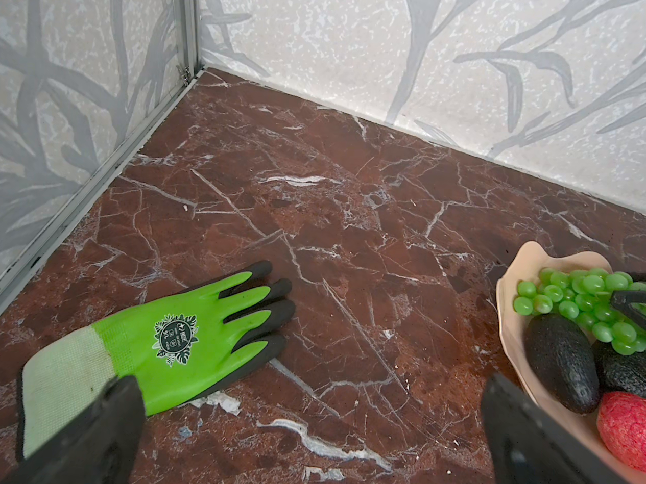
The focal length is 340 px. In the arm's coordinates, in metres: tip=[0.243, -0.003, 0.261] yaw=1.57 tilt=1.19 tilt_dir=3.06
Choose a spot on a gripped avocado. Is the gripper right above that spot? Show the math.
Gripped avocado: at (556, 345)
Where the gripper would land: (241, 480)
Gap right in the image ≈ 0.313 m
Gap up in the image ≈ 0.105 m
Image right, in the arm's axes = (cos(yaw), sin(yaw)) = (cos(1.57), sin(1.57)) = (0.001, 1.000)
Image up, in the arm's axes = (-sin(yaw), cos(yaw)) = (-1.000, 0.001)
Move = gap right × image right + gap up × image up = 0.313 × (0.001, 1.000) + 0.105 × (-1.000, 0.001) = (-0.105, 0.313) m
Target = tip + move = (0.243, -0.003) + (-0.105, 0.313) = (0.138, 0.310) m
Length of the move = √((-0.105)² + 0.313²) = 0.330 m
Lined up (within 0.02 m)? 0.330 ≥ 0.02, so no
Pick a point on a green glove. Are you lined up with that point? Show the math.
Green glove: at (192, 340)
Where the gripper would land: (241, 480)
Gap right in the image ≈ -0.060 m
Gap up in the image ≈ 0.097 m
Image right, in the arm's axes = (cos(yaw), sin(yaw)) = (cos(1.57), sin(1.57)) = (0.001, 1.000)
Image up, in the arm's axes = (-sin(yaw), cos(yaw)) = (-1.000, 0.001)
Move = gap right × image right + gap up × image up = -0.060 × (0.001, 1.000) + 0.097 × (-1.000, 0.001) = (-0.097, -0.060) m
Target = tip + move = (0.243, -0.003) + (-0.097, -0.060) = (0.146, -0.063) m
Length of the move = √((-0.097)² + (-0.060)²) = 0.114 m
Lined up (within 0.02 m)? 0.114 ≥ 0.02, so no
